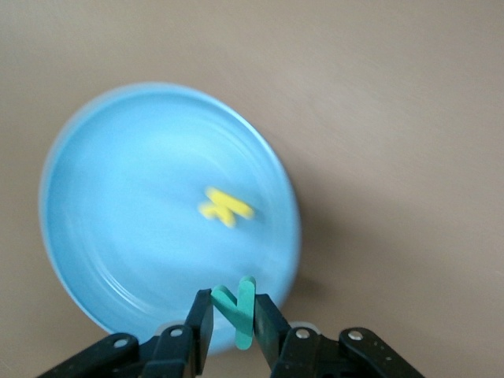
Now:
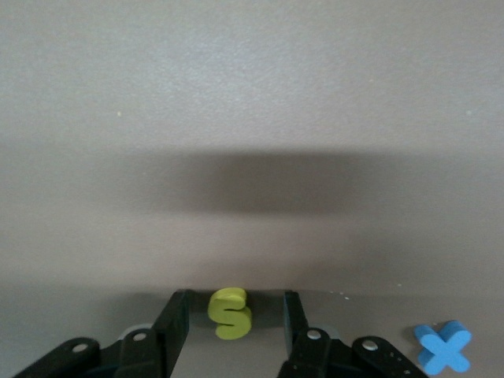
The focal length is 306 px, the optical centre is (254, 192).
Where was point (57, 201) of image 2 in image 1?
[425, 300]
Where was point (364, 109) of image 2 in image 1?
out of view
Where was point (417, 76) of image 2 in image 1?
out of view
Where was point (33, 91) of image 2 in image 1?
[454, 234]
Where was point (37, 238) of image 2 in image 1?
[395, 314]
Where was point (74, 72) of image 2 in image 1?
[489, 236]
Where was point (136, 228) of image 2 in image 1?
[467, 339]
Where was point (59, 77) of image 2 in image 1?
[476, 234]
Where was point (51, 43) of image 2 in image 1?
[485, 215]
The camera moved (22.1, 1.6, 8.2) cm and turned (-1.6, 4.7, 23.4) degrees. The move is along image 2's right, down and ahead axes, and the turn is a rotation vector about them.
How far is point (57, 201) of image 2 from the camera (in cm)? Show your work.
In image 1: (425, 300)
Lens distortion: small
Without the rotation = (425, 300) rotated by (1.6, -4.7, -23.4) degrees = (418, 218)
Disparity in x = 418 - 57 = 361 px
Pixels from centre = 418 - 254 = 164 px
Depth = (focal length * move right - pixels from centre * move ahead) / disparity = (306 * 22.1 - 164 * 8.2) / 361 = (6762.6 - 1344.8) / 361 = 5417.8 / 361 = 15.0 cm
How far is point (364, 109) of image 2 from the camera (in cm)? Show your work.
In image 1: out of view, so can't triangulate
Depth by eye ≈ 13.7 cm
